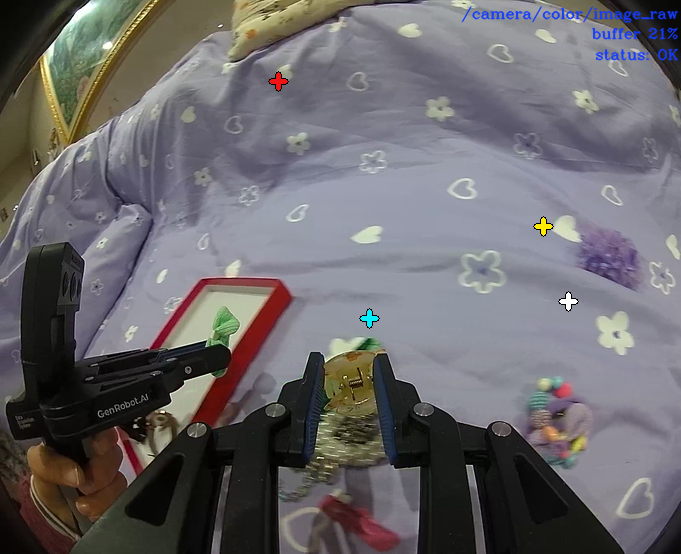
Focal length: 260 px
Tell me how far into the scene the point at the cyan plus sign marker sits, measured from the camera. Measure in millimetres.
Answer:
Approximately 240 mm.
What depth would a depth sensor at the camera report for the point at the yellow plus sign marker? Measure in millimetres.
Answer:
Approximately 233 mm.
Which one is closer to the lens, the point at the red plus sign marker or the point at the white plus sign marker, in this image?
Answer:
The point at the white plus sign marker.
